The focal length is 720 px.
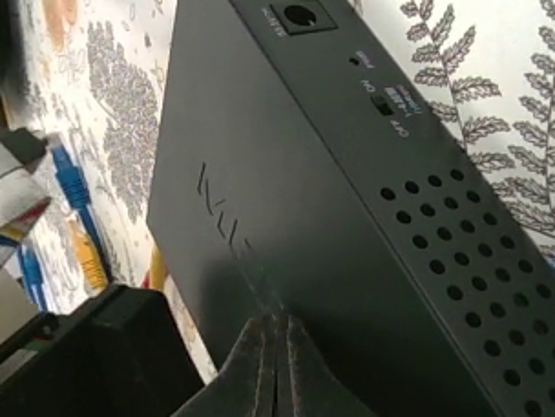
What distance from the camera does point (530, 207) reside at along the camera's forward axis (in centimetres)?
11.7

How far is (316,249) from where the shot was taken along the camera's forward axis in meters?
0.132

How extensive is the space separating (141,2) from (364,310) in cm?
17.4

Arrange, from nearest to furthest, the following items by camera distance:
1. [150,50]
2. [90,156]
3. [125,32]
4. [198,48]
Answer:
[198,48] → [150,50] → [125,32] → [90,156]

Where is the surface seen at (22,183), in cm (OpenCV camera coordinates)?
(-5.5, -0.5, 15.5)

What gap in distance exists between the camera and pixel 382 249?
11.2 cm

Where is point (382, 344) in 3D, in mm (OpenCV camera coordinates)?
(18, 23, 119)

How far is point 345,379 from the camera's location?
0.134m

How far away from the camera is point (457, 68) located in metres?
0.125

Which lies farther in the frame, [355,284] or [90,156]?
[90,156]

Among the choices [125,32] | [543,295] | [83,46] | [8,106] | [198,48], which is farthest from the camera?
[8,106]

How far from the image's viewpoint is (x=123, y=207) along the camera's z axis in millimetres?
343

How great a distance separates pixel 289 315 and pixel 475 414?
5.1 centimetres

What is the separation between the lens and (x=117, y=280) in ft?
1.282

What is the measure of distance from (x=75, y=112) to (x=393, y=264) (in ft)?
1.007

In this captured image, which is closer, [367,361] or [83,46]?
[367,361]

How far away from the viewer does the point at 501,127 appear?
11.9cm

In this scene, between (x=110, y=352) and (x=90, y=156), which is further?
(x=90, y=156)

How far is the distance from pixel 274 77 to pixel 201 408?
0.204 ft

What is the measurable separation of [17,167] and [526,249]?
0.348 feet

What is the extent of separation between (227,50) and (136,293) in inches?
3.47

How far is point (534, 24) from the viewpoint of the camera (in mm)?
108

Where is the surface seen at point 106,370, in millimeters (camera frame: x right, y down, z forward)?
(-47, 45, 197)
